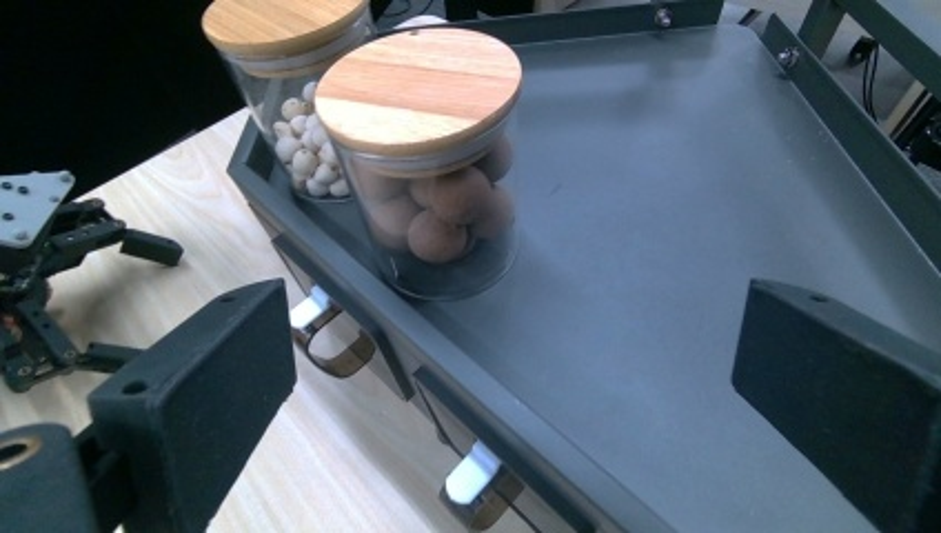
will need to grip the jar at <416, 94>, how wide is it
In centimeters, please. 5.7cm
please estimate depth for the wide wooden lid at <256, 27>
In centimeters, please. 19.4cm
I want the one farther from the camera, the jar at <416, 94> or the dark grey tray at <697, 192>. the dark grey tray
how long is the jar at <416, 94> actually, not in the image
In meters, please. 0.103m
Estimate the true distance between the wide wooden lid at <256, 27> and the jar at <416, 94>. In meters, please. 0.089m
